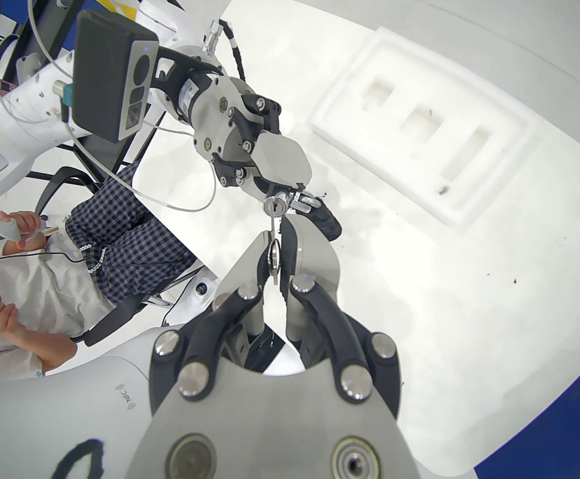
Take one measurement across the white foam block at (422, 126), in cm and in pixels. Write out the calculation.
Real size ≈ 21.8 cm
Opposite edges: (385, 181), (463, 68)
Size in pixels = √((463 − 385)² + (181 − 68)²) = 137 px
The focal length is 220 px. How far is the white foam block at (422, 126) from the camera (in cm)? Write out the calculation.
Depth = focal length × real size / size in pixels = 220 × 21.8 / 137 = 35.0 cm
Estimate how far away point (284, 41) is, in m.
0.443
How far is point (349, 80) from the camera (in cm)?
37.6
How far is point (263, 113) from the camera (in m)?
0.173
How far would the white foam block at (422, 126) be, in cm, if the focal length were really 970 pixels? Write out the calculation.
Depth = focal length × real size / size in pixels = 970 × 21.8 / 137 = 154.4 cm
